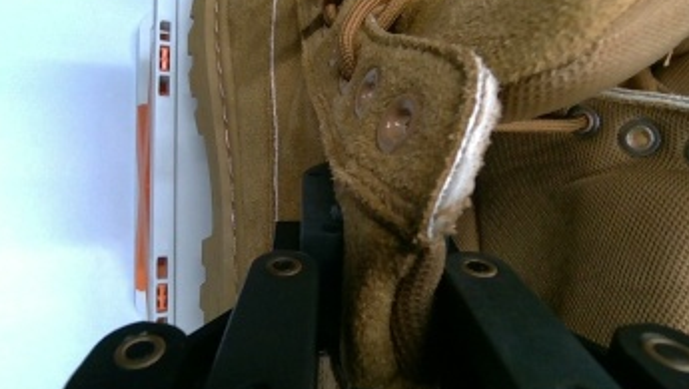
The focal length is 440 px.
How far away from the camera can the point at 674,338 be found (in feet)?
0.212

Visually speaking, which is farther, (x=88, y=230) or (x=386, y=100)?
(x=88, y=230)

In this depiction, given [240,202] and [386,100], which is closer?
[386,100]

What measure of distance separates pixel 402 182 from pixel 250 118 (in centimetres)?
9.2

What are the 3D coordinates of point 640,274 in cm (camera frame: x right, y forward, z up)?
(6.3, 9.7, -1.7)

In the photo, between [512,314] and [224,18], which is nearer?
[512,314]

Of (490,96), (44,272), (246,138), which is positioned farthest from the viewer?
(44,272)

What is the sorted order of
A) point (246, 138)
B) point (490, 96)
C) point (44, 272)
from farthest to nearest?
point (44, 272), point (246, 138), point (490, 96)

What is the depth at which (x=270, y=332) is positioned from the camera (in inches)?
2.35

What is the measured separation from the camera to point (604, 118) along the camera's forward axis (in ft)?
0.360

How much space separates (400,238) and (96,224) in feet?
1.057

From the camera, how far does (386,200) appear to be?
0.071 metres

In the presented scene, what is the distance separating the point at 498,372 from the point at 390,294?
21mm

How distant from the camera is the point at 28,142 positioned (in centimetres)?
30.4

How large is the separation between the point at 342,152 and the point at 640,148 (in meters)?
0.071

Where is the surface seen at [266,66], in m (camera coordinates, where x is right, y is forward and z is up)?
(-0.026, 0.142, 0.043)

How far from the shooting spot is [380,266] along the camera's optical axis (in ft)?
0.236

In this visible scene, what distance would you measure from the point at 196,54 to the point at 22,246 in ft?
0.766

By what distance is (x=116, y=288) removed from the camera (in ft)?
1.072

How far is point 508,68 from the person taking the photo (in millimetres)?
68

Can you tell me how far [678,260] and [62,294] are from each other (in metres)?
0.356

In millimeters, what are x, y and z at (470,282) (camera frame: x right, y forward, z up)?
(20, 72, -14)

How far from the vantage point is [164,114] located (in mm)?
180
